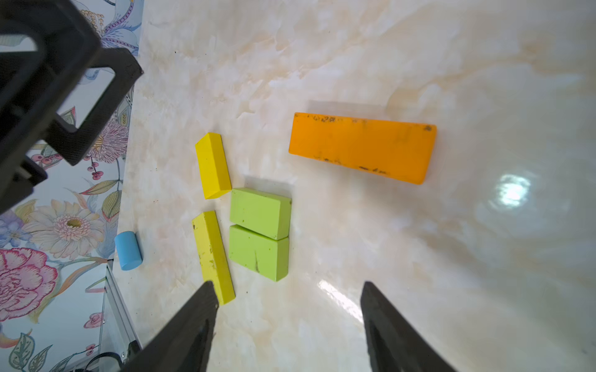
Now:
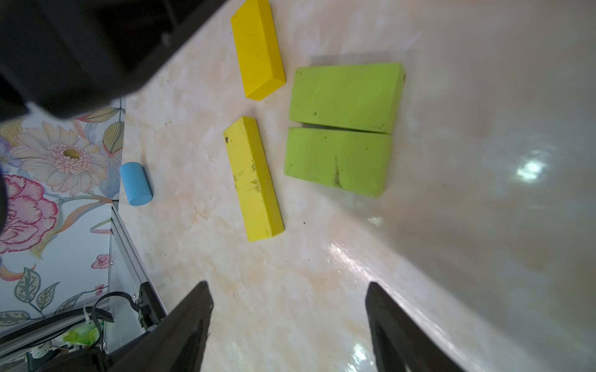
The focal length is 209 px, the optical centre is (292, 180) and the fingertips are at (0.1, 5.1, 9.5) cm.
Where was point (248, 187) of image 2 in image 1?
[208, 265]
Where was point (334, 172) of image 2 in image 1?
[255, 262]
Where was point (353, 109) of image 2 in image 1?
[261, 222]
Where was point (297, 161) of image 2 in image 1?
[235, 251]
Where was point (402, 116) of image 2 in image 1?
[292, 225]
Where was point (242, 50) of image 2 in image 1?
[202, 167]
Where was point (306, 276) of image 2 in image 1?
[250, 334]
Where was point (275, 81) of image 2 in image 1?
[222, 191]
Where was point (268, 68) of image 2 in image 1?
[216, 184]
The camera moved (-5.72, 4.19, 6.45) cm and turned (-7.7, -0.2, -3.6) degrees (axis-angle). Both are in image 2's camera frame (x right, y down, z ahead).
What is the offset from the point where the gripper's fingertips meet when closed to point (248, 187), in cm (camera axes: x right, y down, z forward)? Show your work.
Same point in image 1: (208, 265)
Lens distortion: small, but non-square pixels can throw off triangulation
Estimated depth ≈ 16.2 cm
Right of the camera = (x - centre x) · depth / focal length = (248 - 292) · 16.2 / 209 = -3.4 cm
Down from the camera = (y - centre y) · depth / focal length = (187 - 180) · 16.2 / 209 = 0.5 cm
From the fingertips = (right, down, depth) - fingertips = (-3.4, 0.5, 16.2) - (0.1, 5.1, 9.5) = (-3.5, -4.6, 6.7) cm
Would the fingertips close on that exact spot? no
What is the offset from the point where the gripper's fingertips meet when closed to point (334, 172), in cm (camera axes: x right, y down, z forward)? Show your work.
Same point in image 1: (255, 262)
Lens distortion: small
Without the rotation = (255, 262) rotated by (7.7, 0.2, 3.6) degrees = (253, 229)
Shift in x = 253 - 334 = -81 px
Pixels from centre = 253 - 292 = -39 px
Depth = (focal length · move right - pixels from centre · move ahead) / shift = (209 · (-5.72) - (-39) · 6.45) / (-81) = (-1195.48 - (-251.55)) / (-81) = -943.93 / (-81) = 11.7 cm
Right of the camera = (x - centre x) · depth / focal length = (334 - 292) · 11.7 / 209 = 2.4 cm
Down from the camera = (y - centre y) · depth / focal length = (172 - 180) · 11.7 / 209 = -0.4 cm
From the fingertips = (right, down, depth) - fingertips = (2.4, -0.4, 11.7) - (0.1, 5.1, 9.5) = (2.3, -5.5, 2.2) cm
Would the fingertips close on that exact spot? no
